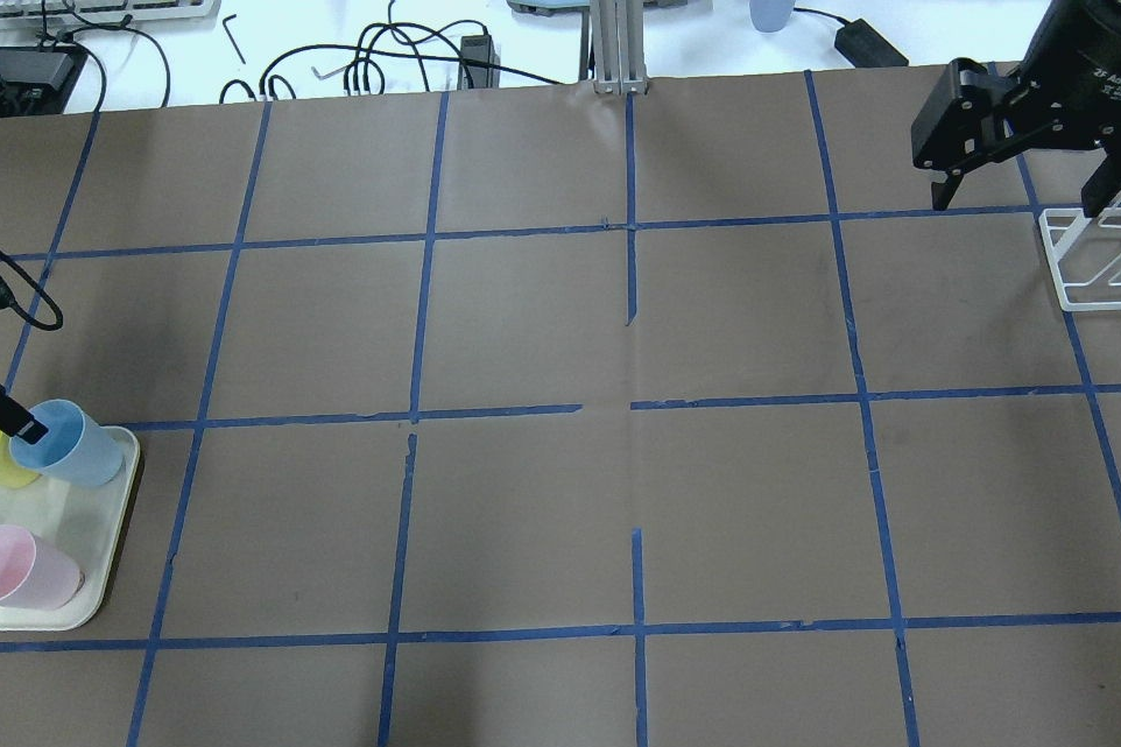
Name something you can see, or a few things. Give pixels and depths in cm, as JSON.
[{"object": "black power adapter", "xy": [857, 42], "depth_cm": 116.8}, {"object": "blue cup on desk", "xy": [767, 15], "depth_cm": 118.4}]
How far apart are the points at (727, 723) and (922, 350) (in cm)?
45.0
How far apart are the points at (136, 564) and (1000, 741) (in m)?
0.857
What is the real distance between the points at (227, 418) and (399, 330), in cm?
21.1
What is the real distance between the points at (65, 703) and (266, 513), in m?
0.249
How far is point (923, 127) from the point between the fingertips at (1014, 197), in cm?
8.9
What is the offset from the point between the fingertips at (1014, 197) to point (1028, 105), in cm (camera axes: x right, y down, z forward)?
-3.6, -2.4, -8.8
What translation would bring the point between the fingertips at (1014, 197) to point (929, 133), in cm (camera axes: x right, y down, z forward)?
-7.6, -1.9, -6.0
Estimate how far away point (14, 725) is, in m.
0.782
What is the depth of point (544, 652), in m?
0.778
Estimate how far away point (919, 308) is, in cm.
91.1
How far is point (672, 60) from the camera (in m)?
1.204
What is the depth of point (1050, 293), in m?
0.909
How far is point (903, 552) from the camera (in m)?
0.802
